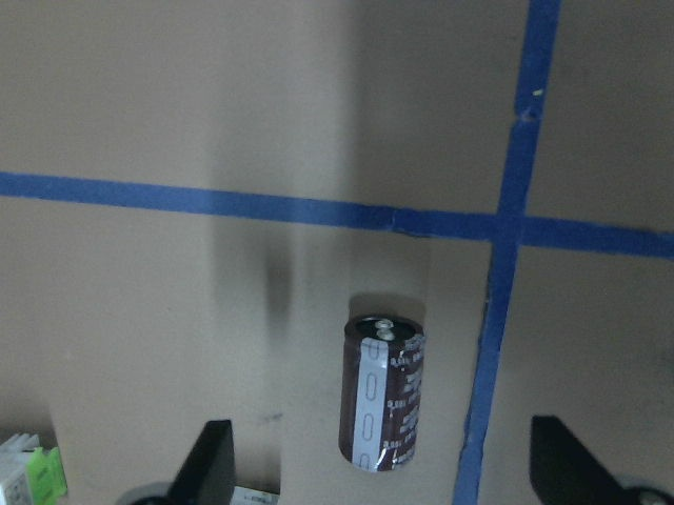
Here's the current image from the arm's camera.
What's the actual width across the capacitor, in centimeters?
about 2.9 cm
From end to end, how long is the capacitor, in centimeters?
about 5.7 cm
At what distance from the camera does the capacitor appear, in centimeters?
about 16.8 cm
